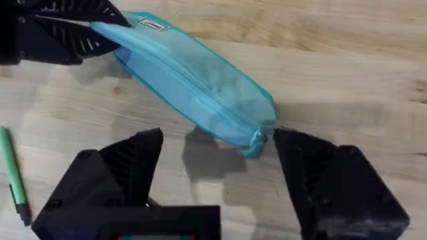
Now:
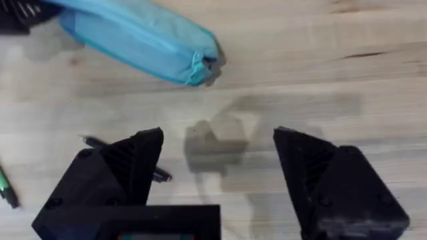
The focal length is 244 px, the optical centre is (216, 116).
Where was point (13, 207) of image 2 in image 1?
[25, 225]
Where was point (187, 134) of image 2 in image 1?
[219, 194]
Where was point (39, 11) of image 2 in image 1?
[97, 45]
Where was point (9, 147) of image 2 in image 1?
[34, 161]
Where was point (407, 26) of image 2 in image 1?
out of view
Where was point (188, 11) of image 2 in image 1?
[249, 63]
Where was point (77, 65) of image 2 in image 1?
[119, 94]
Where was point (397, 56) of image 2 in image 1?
out of view
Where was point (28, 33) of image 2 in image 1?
[80, 62]
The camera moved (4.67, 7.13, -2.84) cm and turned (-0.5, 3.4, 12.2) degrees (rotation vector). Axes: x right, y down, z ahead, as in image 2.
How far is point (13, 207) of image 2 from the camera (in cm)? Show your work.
Match in image 1: (25, 225)
Lens distortion: small
Corrected for the turn = (25, 225) rotated by (0.5, -3.4, -12.2) degrees = (31, 269)
Shift in y = 269 - 207 = 62 px
Pixels from centre = 269 - 116 = 153 px
Depth = (focal length × move down - pixels from centre × move ahead) / shift = (244 × 7.13 - 153 × (-2.84)) / 62 = (1739.72 - (-434.52)) / 62 = 2174.24 / 62 = 35.1 cm
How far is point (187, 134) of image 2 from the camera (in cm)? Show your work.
Match in image 1: (219, 194)
Lens distortion: small
Corrected for the turn = (219, 194) rotated by (0.5, -3.4, -12.2) degrees = (221, 191)
Shift in y = 191 - 134 = 57 px
Pixels from centre = 191 - 116 = 75 px
Depth = (focal length × move down - pixels from centre × move ahead) / shift = (244 × 7.13 - 75 × (-2.84)) / 57 = (1739.72 - (-213)) / 57 = 1952.72 / 57 = 34.3 cm
